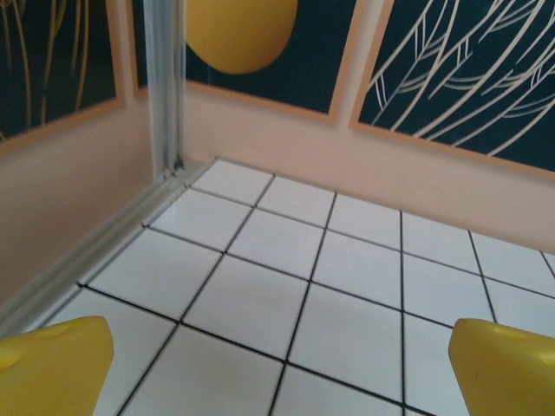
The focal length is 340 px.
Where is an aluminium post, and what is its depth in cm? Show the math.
Pixel: (165, 87)
Endpoints: (149, 90), (184, 89)
Size in the image = √((184 - 149)² + (90 - 89)²) = 35 px
True size ≈ 5.2 cm
Distance = focal length · true size / size in the image = 340 · 5.2 / 35 = 50.5 cm
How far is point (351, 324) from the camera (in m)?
0.331
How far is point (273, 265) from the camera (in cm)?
38.0
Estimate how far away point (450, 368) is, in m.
0.308
